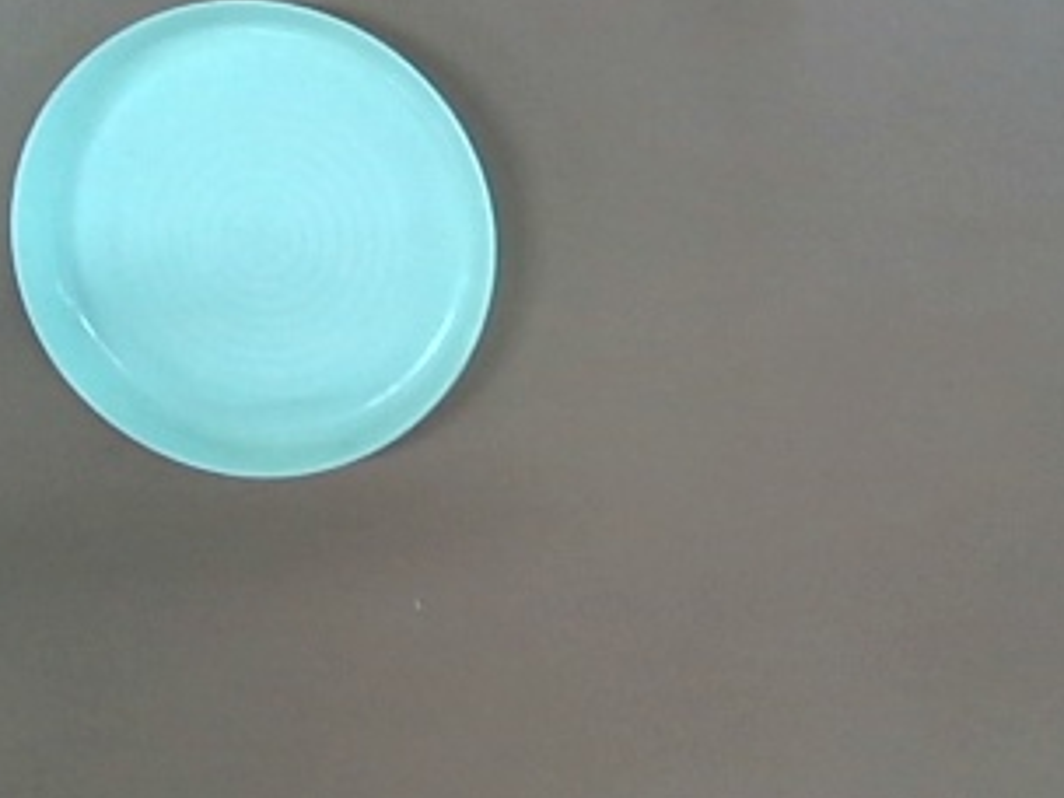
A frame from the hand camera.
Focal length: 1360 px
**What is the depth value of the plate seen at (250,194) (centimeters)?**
52.8cm.

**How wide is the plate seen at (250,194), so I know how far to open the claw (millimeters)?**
186mm.

